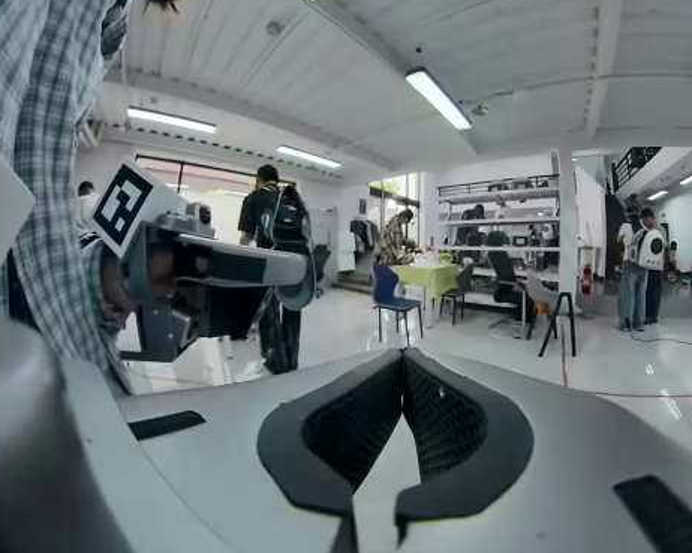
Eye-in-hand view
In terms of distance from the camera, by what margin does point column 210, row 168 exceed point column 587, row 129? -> 2.66 m
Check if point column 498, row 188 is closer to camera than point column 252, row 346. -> no
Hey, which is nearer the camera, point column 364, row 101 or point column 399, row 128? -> point column 364, row 101
